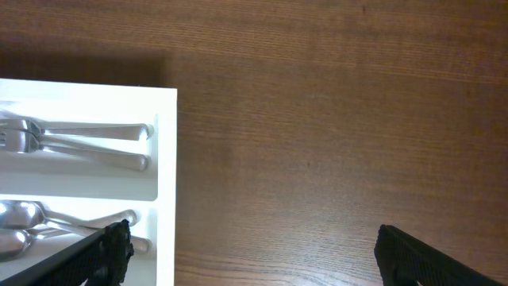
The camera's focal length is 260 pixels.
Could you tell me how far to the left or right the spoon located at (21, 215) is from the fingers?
Roughly 27.1 centimetres left for the spoon located at (21, 215).

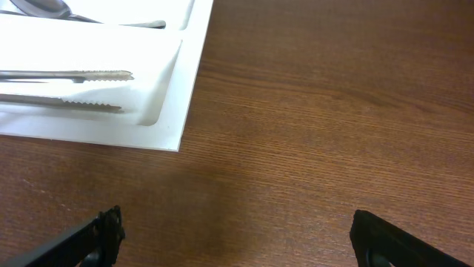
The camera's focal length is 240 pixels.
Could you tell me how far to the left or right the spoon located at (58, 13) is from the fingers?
Roughly 20.8 centimetres left for the spoon located at (58, 13).

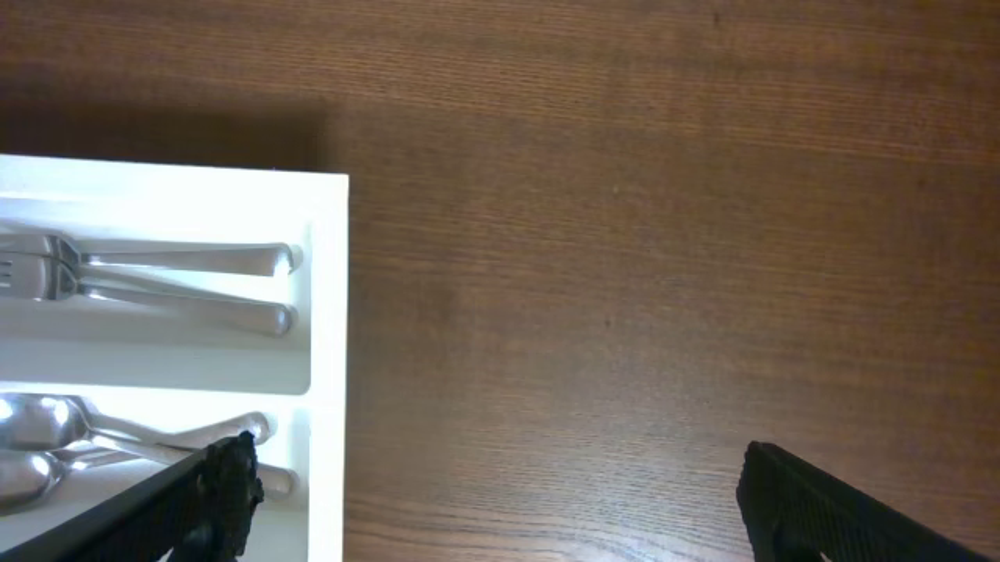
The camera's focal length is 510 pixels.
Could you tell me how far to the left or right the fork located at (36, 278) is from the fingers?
Roughly 27.2 centimetres left for the fork located at (36, 278).

